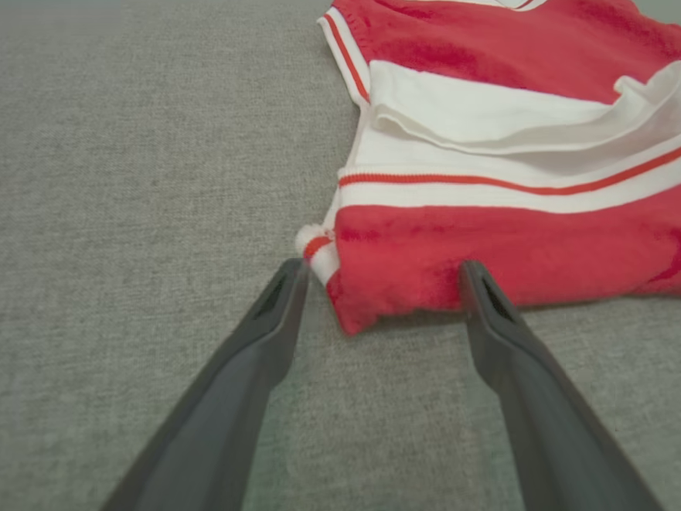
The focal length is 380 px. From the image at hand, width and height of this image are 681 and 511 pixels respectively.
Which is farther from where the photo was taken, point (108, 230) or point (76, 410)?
point (108, 230)

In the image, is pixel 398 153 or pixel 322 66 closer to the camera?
pixel 398 153

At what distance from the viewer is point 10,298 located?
4.37 inches

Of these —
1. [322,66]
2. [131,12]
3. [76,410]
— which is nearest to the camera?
[76,410]

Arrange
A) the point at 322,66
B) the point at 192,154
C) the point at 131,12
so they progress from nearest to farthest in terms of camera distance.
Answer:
the point at 192,154 < the point at 322,66 < the point at 131,12

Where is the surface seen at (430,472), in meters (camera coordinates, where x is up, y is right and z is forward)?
(-0.053, 0.022, 0.090)

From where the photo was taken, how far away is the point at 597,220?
0.401 ft

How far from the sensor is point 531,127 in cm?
13.2

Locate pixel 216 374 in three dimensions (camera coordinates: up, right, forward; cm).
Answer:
(-2.2, -2.3, 7.2)

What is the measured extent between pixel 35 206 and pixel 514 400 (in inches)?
6.10

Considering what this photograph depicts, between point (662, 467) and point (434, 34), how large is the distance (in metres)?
0.20

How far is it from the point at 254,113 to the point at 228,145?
2.3cm

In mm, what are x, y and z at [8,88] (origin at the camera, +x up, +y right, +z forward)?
(75, -149, 171)

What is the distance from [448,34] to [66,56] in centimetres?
19.4

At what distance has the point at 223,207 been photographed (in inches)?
5.21

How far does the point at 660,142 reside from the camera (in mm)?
135

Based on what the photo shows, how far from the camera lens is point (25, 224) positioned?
0.13 metres

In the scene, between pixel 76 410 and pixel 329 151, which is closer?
pixel 76 410

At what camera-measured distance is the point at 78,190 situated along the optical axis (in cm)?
13.5

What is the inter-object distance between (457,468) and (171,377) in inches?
3.00

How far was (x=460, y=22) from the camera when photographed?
21.7cm

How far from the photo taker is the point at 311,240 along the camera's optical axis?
117 millimetres

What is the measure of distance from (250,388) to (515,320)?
5.8cm
